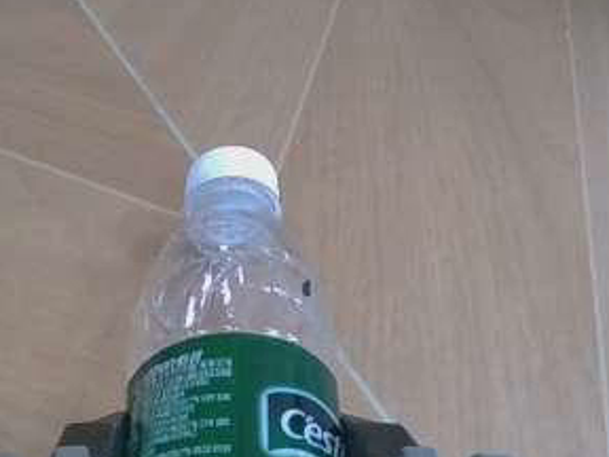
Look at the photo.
Question: Which has the larger depth value, the point at (417, 312) or the point at (474, 56)?
Answer: The point at (474, 56).

Question: Pick the farther one: the point at (134, 132) or the point at (470, 92).
Answer: The point at (470, 92).

Question: What depth would a depth sensor at the camera report for the point at (309, 123)?
Answer: About 15.3 inches.

